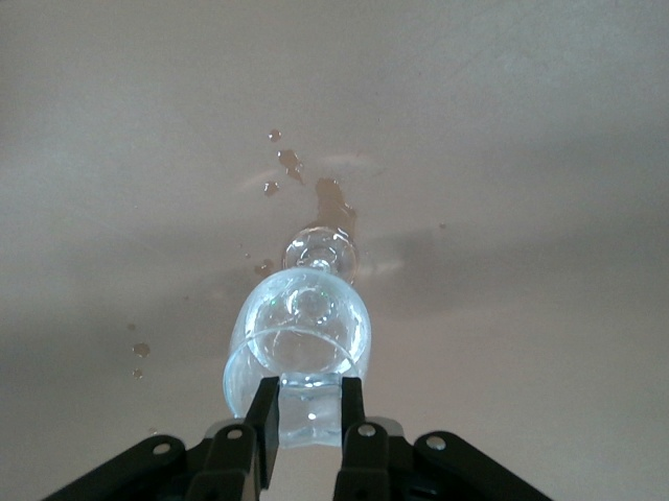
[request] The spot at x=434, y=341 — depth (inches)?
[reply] 15.4 in
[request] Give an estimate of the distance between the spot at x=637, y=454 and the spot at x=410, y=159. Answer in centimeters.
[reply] 38.6 cm
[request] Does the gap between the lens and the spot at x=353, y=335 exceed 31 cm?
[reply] no
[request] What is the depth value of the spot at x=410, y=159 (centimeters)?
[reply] 34.6 cm
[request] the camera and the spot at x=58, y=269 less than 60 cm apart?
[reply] yes
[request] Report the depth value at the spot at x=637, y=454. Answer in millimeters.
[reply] 414 mm
